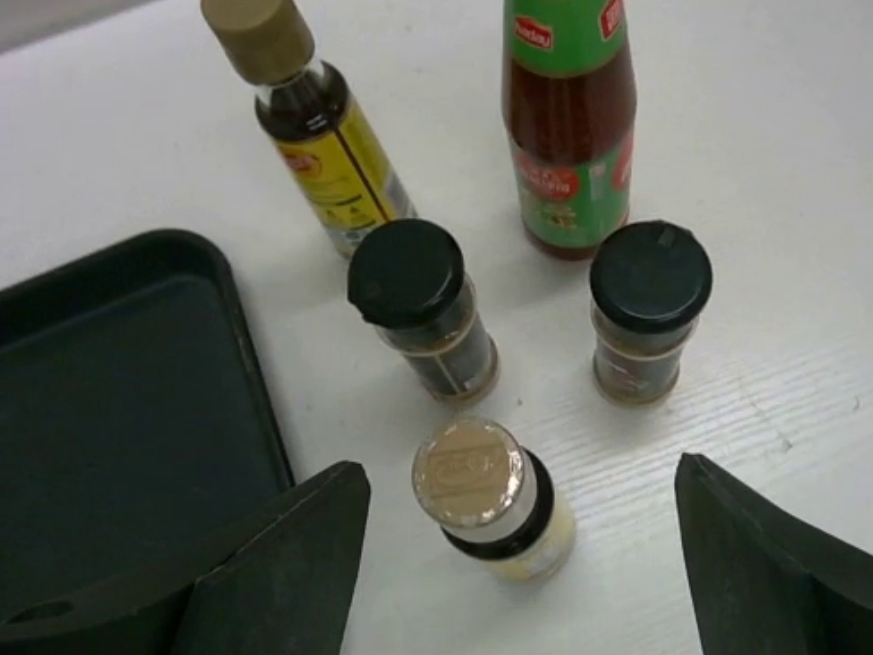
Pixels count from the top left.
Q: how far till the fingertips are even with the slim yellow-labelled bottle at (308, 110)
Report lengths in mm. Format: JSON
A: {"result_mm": 164}
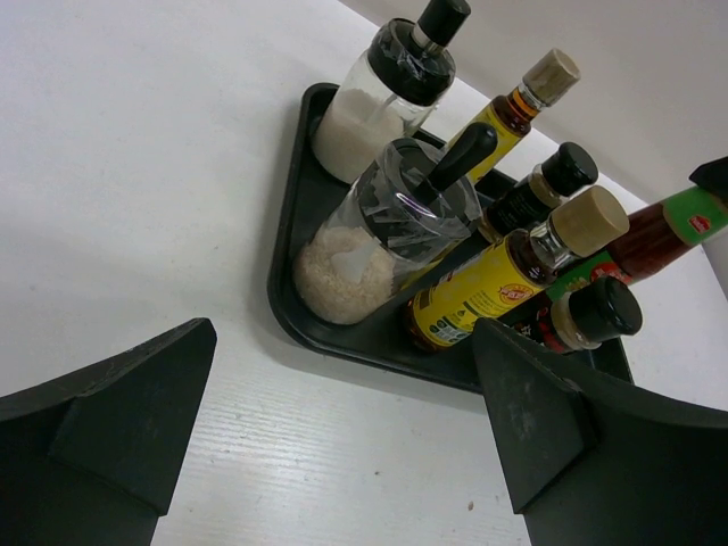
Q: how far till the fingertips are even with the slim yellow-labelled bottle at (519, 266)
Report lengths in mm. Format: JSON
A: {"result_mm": 76}
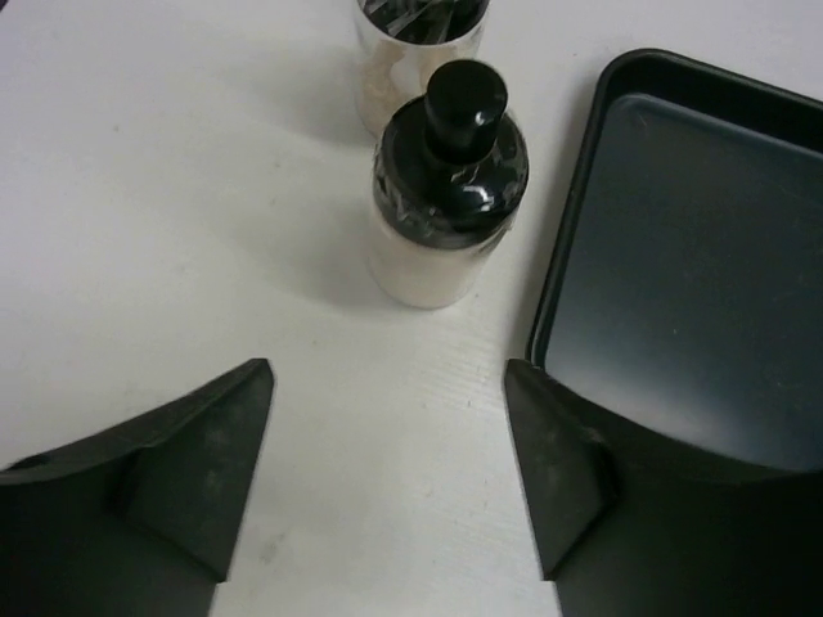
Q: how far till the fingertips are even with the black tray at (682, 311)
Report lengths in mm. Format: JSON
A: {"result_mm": 105}
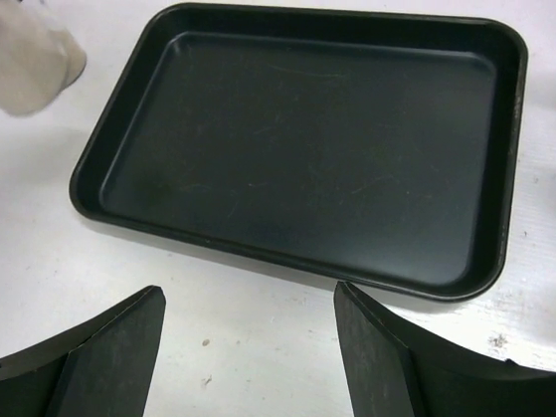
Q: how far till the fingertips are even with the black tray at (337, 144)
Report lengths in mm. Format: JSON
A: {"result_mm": 191}
